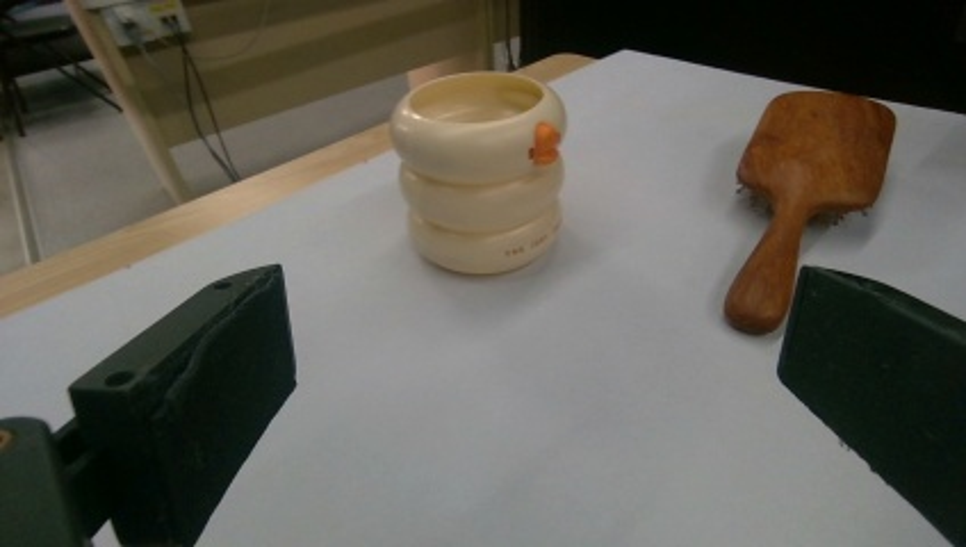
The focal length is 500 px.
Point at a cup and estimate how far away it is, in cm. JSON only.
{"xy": [479, 172], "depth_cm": 26.5}
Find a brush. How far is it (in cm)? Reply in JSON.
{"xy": [805, 188], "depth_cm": 31.2}
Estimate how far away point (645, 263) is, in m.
0.318
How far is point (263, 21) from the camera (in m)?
1.363
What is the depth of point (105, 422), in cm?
5.5
